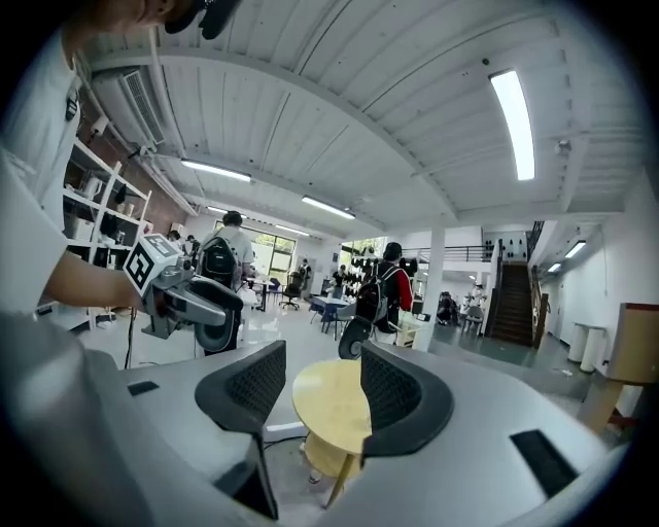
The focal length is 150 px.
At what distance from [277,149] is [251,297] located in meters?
2.212

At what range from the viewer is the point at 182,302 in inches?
6.69

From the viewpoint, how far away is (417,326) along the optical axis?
188.7 cm

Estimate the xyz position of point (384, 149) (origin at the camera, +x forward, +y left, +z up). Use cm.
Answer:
(171.7, -76.3, 151.3)

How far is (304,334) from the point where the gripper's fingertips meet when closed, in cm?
328.6

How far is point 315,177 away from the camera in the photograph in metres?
2.709

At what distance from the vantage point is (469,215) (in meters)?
2.375

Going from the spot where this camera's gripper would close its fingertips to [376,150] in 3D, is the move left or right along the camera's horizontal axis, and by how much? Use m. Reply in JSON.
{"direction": "right", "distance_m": 0.676}

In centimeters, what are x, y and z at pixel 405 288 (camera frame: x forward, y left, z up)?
(143.8, -77.6, -24.1)

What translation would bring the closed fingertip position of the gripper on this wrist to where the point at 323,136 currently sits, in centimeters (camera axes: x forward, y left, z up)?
(159.1, 3.0, 172.3)

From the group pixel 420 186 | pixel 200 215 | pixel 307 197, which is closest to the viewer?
pixel 420 186

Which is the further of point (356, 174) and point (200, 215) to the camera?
point (200, 215)

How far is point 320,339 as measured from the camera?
2.924 m

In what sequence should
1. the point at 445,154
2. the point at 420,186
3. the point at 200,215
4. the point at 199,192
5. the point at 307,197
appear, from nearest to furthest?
the point at 445,154 → the point at 420,186 → the point at 307,197 → the point at 199,192 → the point at 200,215

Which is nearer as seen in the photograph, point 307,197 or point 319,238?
point 307,197

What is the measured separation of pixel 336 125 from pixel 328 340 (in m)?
3.483

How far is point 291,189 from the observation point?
2.951 meters

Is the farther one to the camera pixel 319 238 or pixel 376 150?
pixel 319 238

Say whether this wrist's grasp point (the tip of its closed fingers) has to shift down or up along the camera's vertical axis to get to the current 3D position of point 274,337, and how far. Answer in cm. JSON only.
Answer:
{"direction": "down", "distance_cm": 126.9}

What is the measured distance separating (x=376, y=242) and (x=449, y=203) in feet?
10.080

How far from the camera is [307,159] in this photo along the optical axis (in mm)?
2206

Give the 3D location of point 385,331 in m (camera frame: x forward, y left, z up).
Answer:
(1.445, -0.593, -0.681)

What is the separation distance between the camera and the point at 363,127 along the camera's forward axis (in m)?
1.265

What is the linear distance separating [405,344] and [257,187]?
15.725 ft

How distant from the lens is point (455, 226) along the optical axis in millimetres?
2630

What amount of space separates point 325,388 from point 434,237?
357.1cm

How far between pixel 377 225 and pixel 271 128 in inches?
130.51
